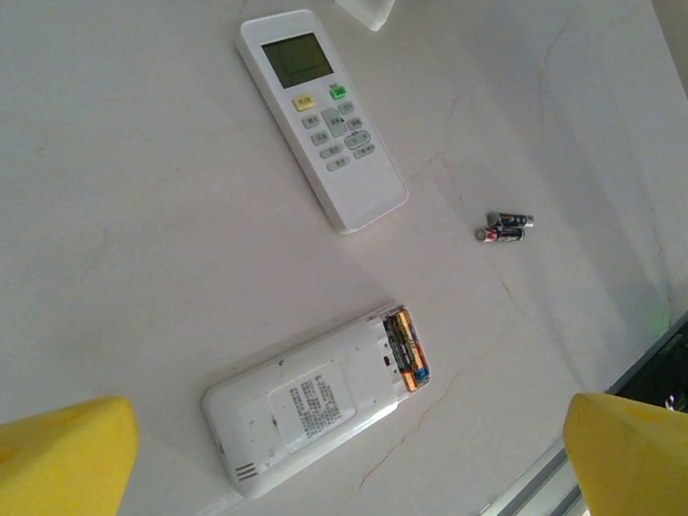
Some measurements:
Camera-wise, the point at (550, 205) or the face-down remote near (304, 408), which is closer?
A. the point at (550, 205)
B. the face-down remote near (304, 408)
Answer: B. the face-down remote near (304, 408)
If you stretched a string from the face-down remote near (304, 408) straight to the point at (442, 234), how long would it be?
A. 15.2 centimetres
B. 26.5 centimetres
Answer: A. 15.2 centimetres
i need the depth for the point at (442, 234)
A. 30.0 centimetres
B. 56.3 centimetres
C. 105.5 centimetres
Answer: A. 30.0 centimetres
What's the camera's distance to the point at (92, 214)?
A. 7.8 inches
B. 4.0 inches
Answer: A. 7.8 inches
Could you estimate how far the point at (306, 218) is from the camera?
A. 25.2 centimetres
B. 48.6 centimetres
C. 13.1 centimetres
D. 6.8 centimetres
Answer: A. 25.2 centimetres
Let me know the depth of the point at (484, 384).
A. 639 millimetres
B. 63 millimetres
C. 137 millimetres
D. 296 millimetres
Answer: D. 296 millimetres
